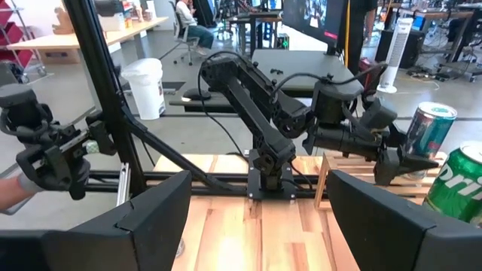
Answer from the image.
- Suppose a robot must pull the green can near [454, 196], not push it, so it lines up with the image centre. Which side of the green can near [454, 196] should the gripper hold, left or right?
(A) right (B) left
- (B) left
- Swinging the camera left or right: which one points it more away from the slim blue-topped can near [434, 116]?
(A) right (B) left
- (B) left
